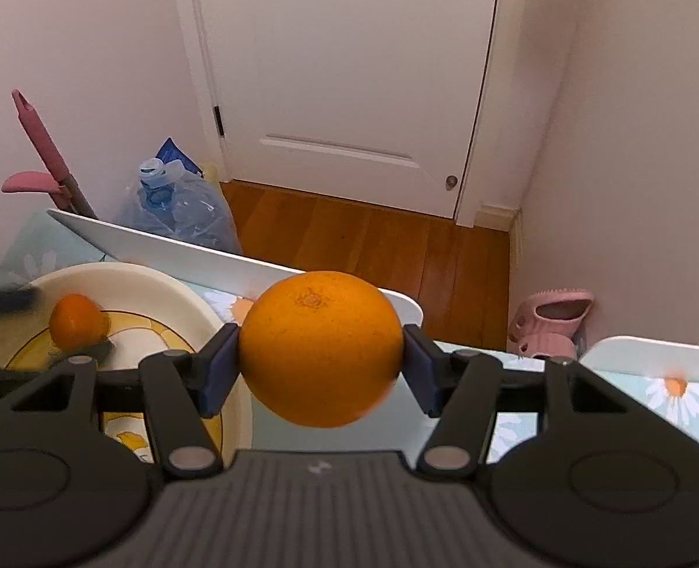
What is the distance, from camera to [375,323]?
0.13 metres

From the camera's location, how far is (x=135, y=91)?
91.6cm

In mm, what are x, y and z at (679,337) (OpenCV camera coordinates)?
(349, 69, 359)

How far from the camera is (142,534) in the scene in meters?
0.04

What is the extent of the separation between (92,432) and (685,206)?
536 mm

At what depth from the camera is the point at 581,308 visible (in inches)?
23.76

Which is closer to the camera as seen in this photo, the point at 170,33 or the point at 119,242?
the point at 119,242

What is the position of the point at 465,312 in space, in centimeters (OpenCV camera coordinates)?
(32.5, 8.5, 118.5)

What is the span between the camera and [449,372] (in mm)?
105

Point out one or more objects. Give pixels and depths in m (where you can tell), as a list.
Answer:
- plate (172, 290): 0.233 m
- water bottle (156, 187)

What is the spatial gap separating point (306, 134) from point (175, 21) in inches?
20.34

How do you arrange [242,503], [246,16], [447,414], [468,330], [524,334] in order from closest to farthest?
[242,503] → [447,414] → [524,334] → [246,16] → [468,330]

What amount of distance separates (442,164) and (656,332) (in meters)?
0.90

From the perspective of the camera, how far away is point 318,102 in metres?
1.14

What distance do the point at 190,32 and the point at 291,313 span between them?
1.20m

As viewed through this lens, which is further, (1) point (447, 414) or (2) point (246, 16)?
(2) point (246, 16)

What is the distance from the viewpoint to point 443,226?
53.86 inches

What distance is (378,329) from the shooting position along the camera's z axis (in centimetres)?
12.8
